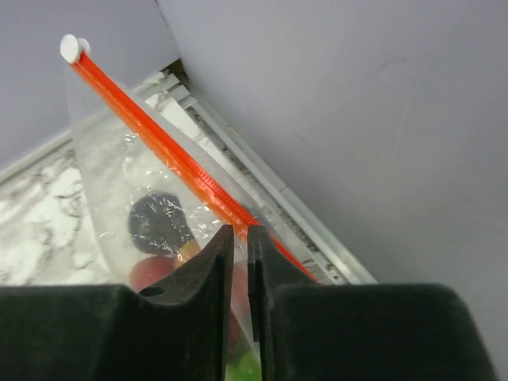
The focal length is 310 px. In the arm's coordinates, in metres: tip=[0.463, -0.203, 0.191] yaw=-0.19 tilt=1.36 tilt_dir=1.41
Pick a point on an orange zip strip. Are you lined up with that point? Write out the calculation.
Orange zip strip: pixel (151, 143)
Going straight down, the gripper lands at: (241, 230)
Offset right in the image: about -0.043 m
Offset up in the image: about 0.043 m
Image right, in the arm's axes = (cos(yaw), sin(yaw)) = (cos(-0.19), sin(-0.19)) = (0.982, -0.189)
Image up, in the arm's axes = (-sin(yaw), cos(yaw)) = (0.189, 0.982)
Move = offset right * image right + offset up * image up = -0.043 * (0.982, -0.189) + 0.043 * (0.189, 0.982) = (-0.034, 0.050) m
New position = tip + move = (0.463, -0.203) + (-0.034, 0.050) = (0.429, -0.153) m
Length of the move = sqrt((-0.034)^2 + 0.050^2) = 0.060 m
Lined up (within 0.02 m)? 0.060 >= 0.02, so no
